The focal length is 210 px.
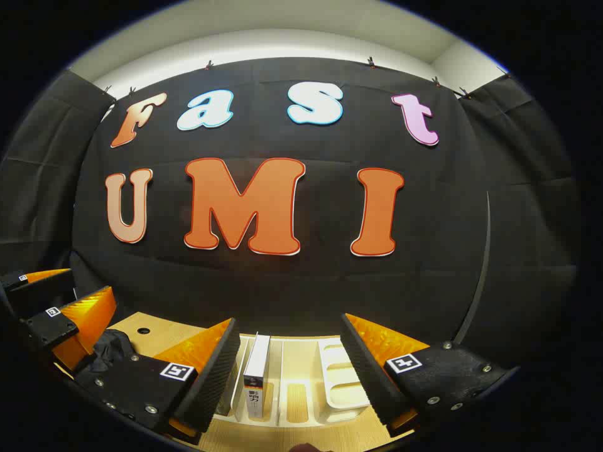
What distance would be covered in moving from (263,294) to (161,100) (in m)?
0.932

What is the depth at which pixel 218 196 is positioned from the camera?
528 mm

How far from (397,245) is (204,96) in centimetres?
88.2

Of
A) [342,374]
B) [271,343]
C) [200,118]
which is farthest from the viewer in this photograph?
[200,118]

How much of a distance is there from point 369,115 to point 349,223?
419mm

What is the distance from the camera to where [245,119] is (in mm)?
528

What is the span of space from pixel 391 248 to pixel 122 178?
982mm

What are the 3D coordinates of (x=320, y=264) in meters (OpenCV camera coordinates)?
(0.056, 0.129, 0.586)

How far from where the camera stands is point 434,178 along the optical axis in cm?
59.0

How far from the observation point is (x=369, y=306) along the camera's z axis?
626 mm

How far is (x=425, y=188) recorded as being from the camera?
58.8 centimetres

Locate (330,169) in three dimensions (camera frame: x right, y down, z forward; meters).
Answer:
(0.084, -0.184, 0.553)

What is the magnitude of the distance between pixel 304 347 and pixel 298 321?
252 mm

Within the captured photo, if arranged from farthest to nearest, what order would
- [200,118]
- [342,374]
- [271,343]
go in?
1. [200,118]
2. [271,343]
3. [342,374]

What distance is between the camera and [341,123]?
549mm

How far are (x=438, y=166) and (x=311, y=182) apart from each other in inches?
19.43

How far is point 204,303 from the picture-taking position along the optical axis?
1.942 ft

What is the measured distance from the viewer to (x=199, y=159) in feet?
1.696

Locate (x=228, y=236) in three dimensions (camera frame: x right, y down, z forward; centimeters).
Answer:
(-20.6, 3.5, 54.7)

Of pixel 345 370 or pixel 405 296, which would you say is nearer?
pixel 345 370

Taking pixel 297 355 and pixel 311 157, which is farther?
pixel 311 157

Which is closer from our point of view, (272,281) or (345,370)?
(345,370)

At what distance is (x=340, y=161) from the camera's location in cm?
55.4
